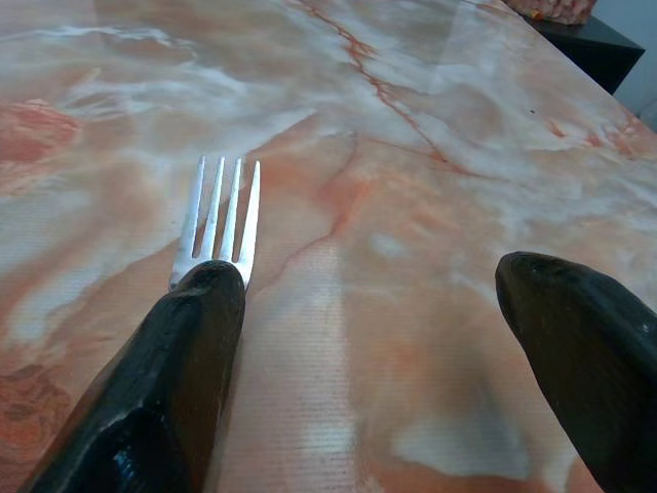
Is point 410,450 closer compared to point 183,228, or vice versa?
point 410,450

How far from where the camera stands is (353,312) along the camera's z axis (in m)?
0.127

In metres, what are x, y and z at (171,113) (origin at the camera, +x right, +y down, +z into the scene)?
(-0.070, -0.058, 0.186)

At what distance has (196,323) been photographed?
7.0cm

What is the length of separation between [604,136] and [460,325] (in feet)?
0.665

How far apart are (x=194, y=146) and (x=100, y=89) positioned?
0.203 feet

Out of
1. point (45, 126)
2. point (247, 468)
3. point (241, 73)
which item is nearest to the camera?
point (247, 468)

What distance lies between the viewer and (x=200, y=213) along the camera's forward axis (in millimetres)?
144

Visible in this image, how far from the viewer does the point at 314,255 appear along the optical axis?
0.140m

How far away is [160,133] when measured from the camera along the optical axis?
0.174m

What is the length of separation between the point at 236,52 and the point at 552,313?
0.228 m

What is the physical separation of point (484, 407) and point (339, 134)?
0.441ft

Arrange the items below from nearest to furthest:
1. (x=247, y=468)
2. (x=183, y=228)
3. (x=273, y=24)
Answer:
(x=247, y=468) < (x=183, y=228) < (x=273, y=24)

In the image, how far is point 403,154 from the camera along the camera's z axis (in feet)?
0.643

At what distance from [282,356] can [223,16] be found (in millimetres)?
257

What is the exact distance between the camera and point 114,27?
0.788 ft

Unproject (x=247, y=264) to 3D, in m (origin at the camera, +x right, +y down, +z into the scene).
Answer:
(-0.025, 0.007, 0.131)

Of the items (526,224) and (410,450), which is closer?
(410,450)

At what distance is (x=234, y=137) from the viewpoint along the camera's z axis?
0.594ft

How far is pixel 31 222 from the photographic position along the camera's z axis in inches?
5.12

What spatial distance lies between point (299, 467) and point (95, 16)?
0.274 m

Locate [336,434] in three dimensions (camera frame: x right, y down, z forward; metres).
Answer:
(0.002, 0.047, 0.101)

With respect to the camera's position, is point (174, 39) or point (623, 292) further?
point (174, 39)
